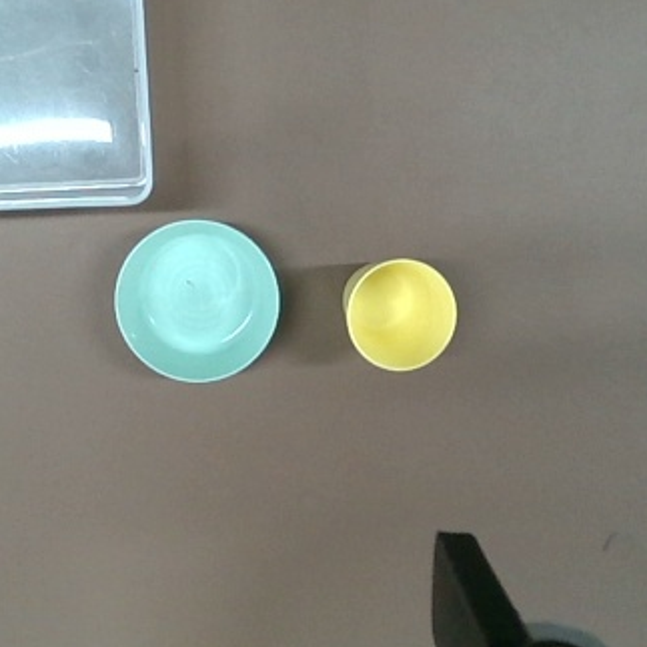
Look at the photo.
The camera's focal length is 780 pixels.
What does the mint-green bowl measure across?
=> 12.2 centimetres.
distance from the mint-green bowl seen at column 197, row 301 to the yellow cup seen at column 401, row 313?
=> 15.7 centimetres.
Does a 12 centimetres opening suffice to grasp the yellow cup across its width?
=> Yep.
